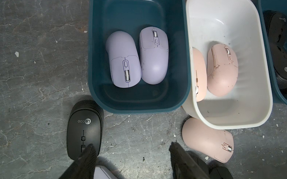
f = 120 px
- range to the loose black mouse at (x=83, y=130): 20 cm.
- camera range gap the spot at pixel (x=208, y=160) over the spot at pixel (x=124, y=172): 4 cm.
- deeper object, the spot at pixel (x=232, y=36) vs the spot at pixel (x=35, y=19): The spot at pixel (x=232, y=36).
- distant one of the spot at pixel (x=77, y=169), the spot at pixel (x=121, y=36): The spot at pixel (x=121, y=36).
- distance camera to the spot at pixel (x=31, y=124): 21 cm.
